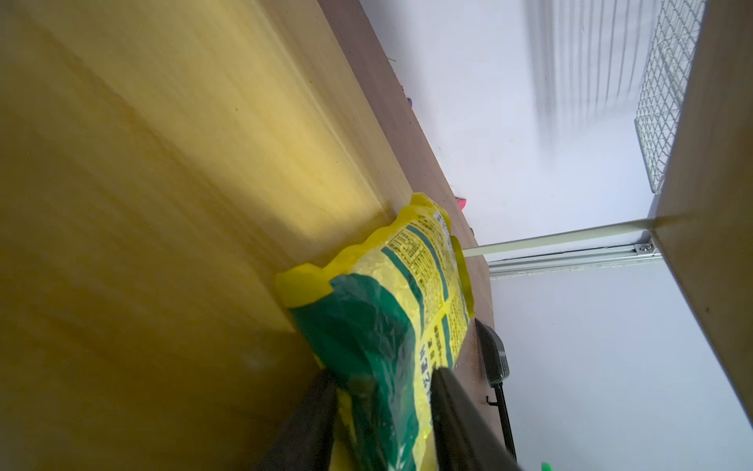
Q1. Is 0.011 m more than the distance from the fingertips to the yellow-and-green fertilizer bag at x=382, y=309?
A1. no

